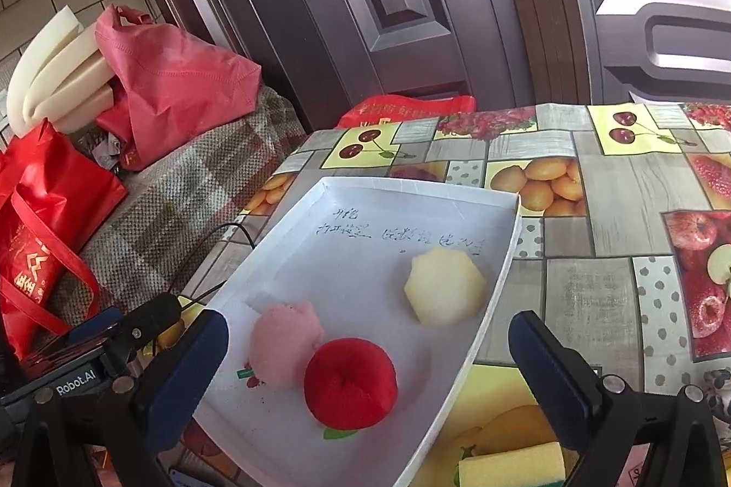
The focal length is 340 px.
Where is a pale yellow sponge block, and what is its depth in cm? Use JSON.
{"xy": [445, 287], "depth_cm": 26.1}
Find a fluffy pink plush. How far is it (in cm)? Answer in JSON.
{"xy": [281, 339], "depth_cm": 25.2}
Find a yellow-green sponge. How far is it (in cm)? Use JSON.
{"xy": [510, 469], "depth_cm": 12.9}
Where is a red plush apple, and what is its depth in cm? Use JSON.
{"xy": [349, 382], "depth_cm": 20.1}
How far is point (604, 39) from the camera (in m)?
0.500
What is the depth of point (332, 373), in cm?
20.9
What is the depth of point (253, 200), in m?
0.527
